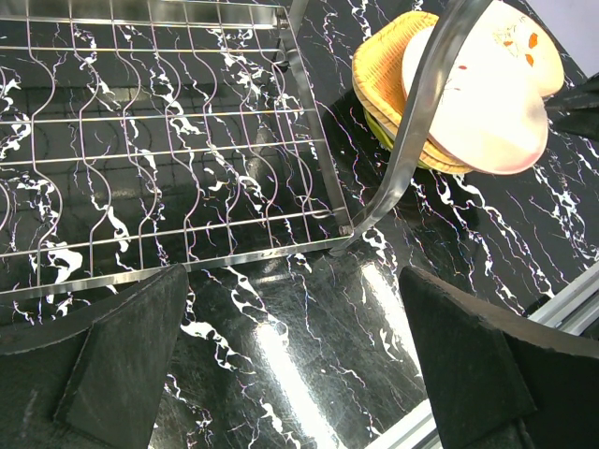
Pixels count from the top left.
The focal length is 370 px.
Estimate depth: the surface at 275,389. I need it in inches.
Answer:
13.6
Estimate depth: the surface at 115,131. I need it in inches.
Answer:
15.4
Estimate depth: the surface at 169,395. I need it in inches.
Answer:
12.7
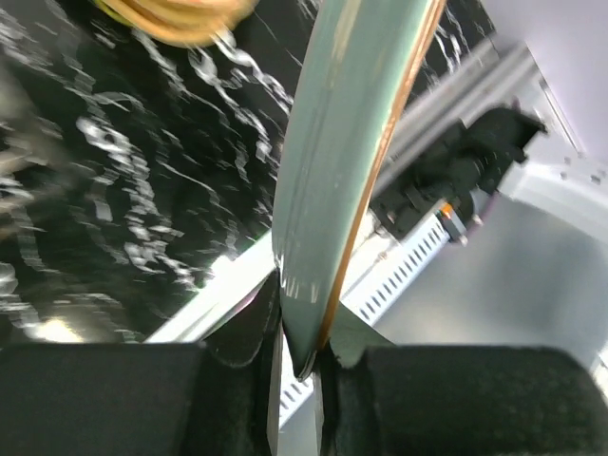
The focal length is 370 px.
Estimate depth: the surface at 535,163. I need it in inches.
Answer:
14.0
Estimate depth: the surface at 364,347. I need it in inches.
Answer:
2.9
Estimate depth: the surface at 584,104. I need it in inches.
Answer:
23.6
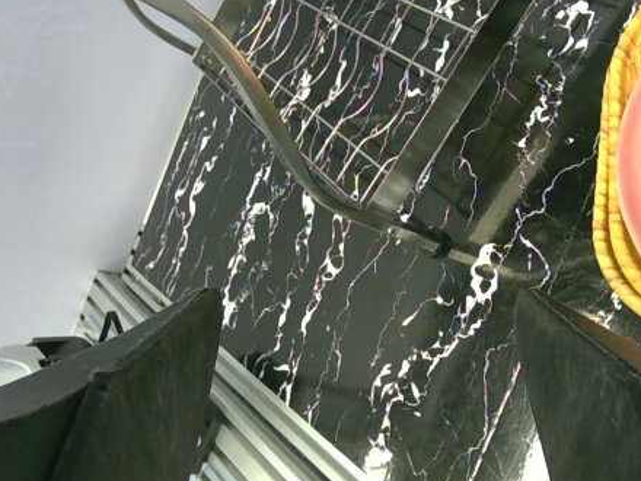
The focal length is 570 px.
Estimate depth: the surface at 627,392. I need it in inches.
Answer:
3.2
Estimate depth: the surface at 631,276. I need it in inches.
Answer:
10.9
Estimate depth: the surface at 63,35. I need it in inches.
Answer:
30.1
